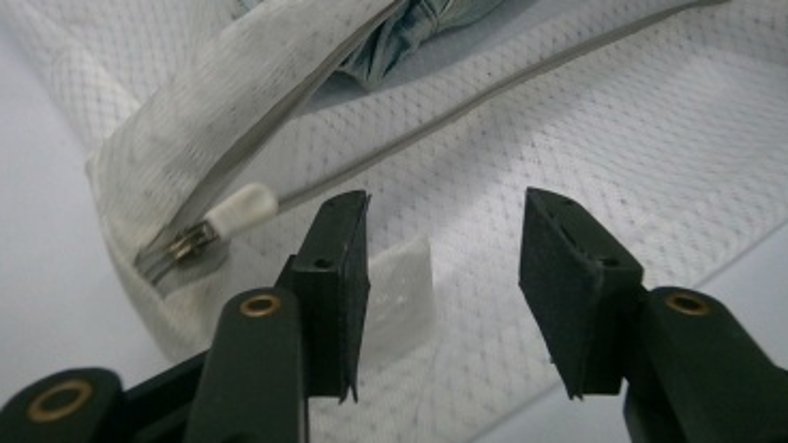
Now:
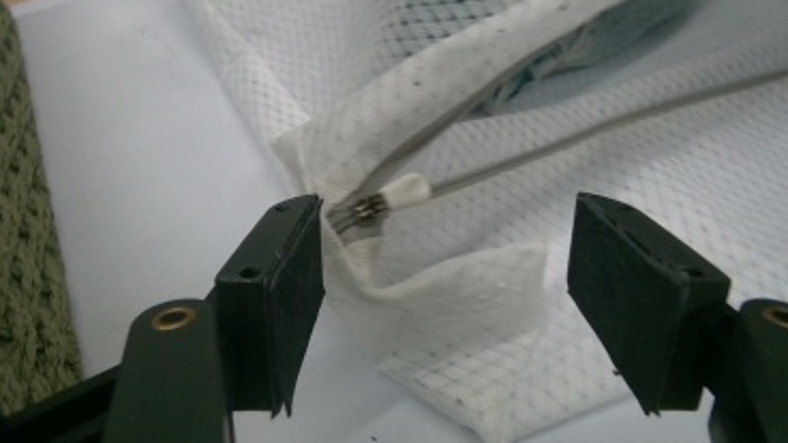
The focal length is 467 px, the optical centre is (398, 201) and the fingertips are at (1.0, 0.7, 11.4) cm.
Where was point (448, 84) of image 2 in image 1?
[270, 68]
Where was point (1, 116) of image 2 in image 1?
out of view
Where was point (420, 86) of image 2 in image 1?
[231, 77]
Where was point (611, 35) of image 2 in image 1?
out of view
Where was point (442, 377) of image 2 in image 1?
[332, 418]
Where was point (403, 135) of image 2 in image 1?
[226, 141]
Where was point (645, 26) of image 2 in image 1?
out of view
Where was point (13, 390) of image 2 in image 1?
out of view
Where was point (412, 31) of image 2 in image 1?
[246, 4]
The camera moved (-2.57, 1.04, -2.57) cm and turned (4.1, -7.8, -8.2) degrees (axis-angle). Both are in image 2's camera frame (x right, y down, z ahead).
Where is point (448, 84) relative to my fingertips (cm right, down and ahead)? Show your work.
In image 1: (270, 68)
Lens distortion: small
Without the rotation = (270, 68) rotated by (-4.1, 7.8, 8.2) degrees = (355, 95)
Parallax in x = 355 - 448 = -93 px
Pixels from centre = 355 - 398 = -43 px
Depth = (focal length * move right - pixels from centre * move ahead) / parallax = (467 * (-2.57) - (-43) * (-2.57)) / (-93) = (-1200.19 - 110.51) / (-93) = -1310.7 / (-93) = 14.1 cm
Right of the camera = (x - centre x) * depth / focal length = (448 - 398) * 14.1 / 467 = 1.5 cm
Down from the camera = (y - centre y) * depth / focal length = (84 - 201) * 14.1 / 467 = -3.5 cm
Offset = (right, down, depth) - fingertips = (1.5, -3.5, 14.1) - (1.0, 0.7, 11.4) = (0.5, -4.2, 2.7) cm
If I closed now, would that point be between the fingertips? no
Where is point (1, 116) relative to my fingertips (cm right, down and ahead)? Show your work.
In image 1: out of view, so can't triangulate
Depth by eye ~ 21.6 cm
Right of the camera ~ -18.6 cm
Down from the camera ~ -4.0 cm
Offset = (right, down, depth) - fingertips = (-18.6, -4.0, 21.6) - (1.0, 0.7, 11.4) = (-19.6, -4.7, 10.2) cm
If I closed now, would that point be between the fingertips? no
